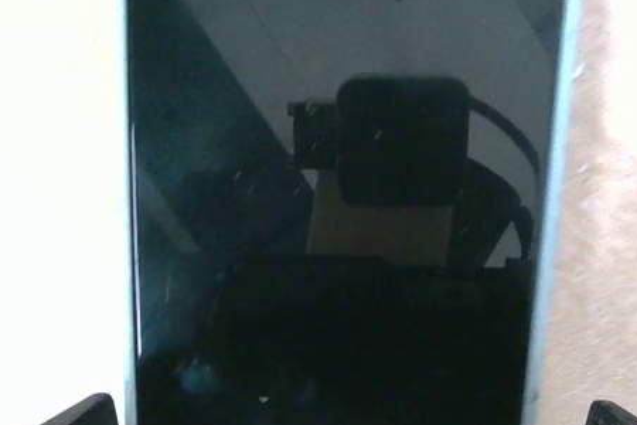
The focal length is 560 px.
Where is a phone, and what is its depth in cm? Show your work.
Location: (351, 75)
Edge pixels: (135, 243), (552, 243)
Apparent size = 552 - 135 = 417 px
Actual size ~ 6.9 cm
Depth = focal length * actual size / apparent size = 560 * 6.9 / 417 = 9.3 cm
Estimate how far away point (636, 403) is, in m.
0.11
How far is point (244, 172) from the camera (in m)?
0.09
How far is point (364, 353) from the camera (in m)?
0.09
